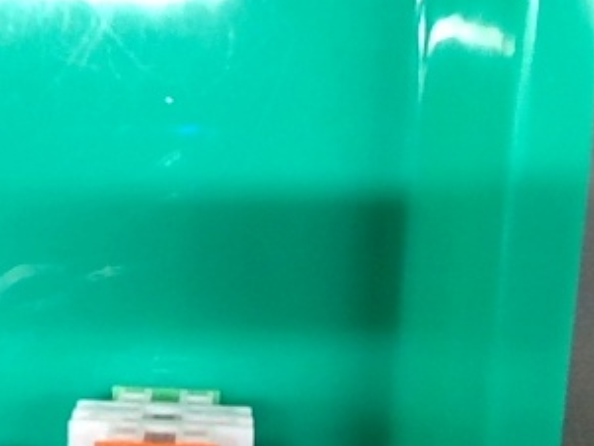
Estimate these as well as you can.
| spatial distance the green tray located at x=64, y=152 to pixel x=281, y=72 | 4.9 cm |
